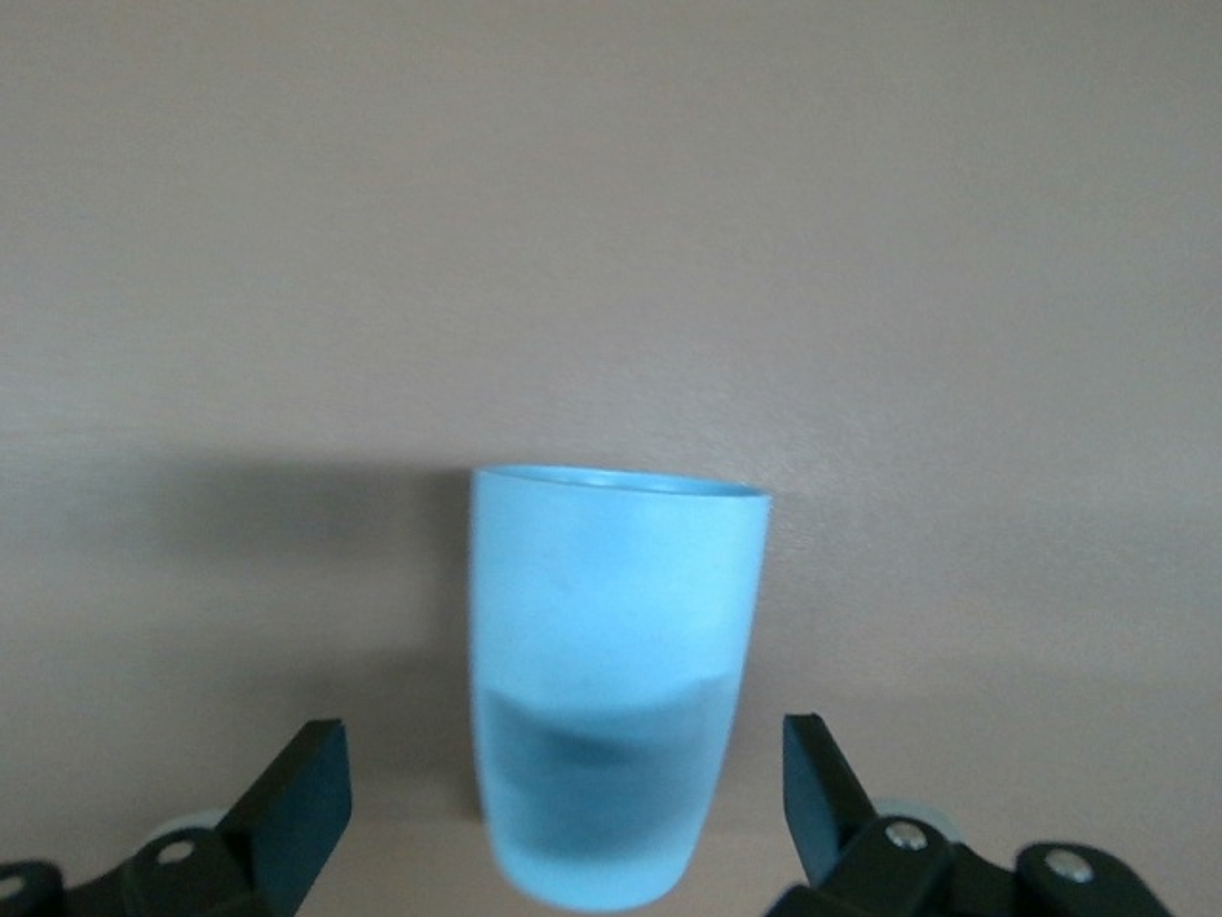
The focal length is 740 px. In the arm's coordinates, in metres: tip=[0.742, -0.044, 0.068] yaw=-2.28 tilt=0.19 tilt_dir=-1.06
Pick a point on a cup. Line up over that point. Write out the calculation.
Cup: at (615, 631)
Spot straight below the gripper: (567, 725)
Gap right in the picture ≈ 0.012 m
Gap up in the picture ≈ 0.022 m
Picture right, in the arm's axes = (cos(yaw), sin(yaw)) = (cos(-2.28), sin(-2.28)) = (-0.651, -0.759)
Picture up, in the arm's axes = (-sin(yaw), cos(yaw)) = (0.759, -0.651)
Move = gap right × picture right + gap up × picture up = 0.012 × (-0.651, -0.759) + 0.022 × (0.759, -0.651) = (0.009, -0.023) m
Target = tip + move = (0.742, -0.044) + (0.009, -0.023) = (0.751, -0.067) m
Length of the move = √(0.009² + (-0.023)²) = 0.025 m
Lined up already (within 0.02 m)? 0.025 ≥ 0.02, so no
